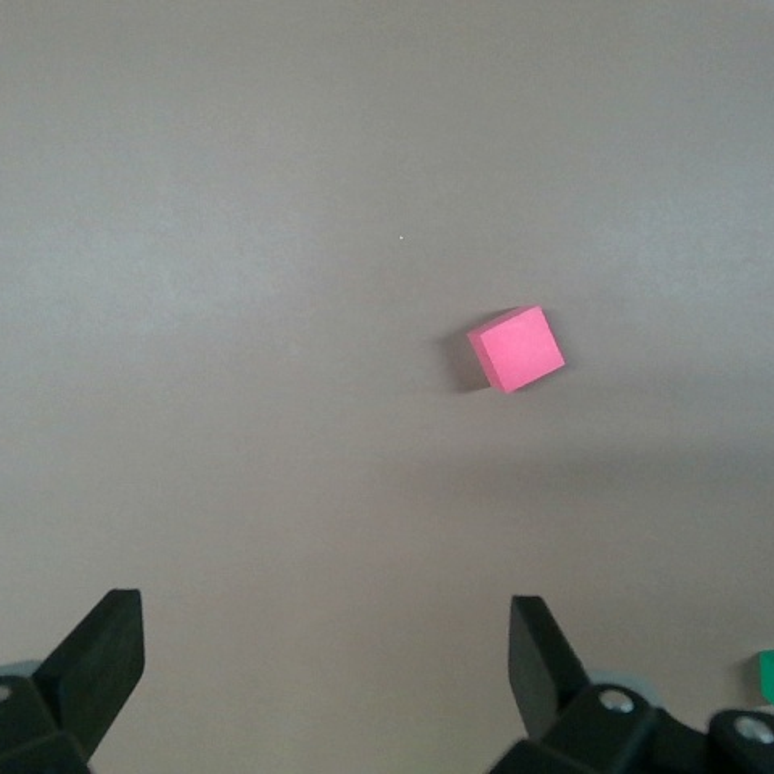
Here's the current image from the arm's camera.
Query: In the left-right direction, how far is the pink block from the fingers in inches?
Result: Measured sideways from the fingers, the position of the pink block is 5.6 in right.
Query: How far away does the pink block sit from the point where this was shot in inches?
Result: The camera is separated from the pink block by 21.9 in.
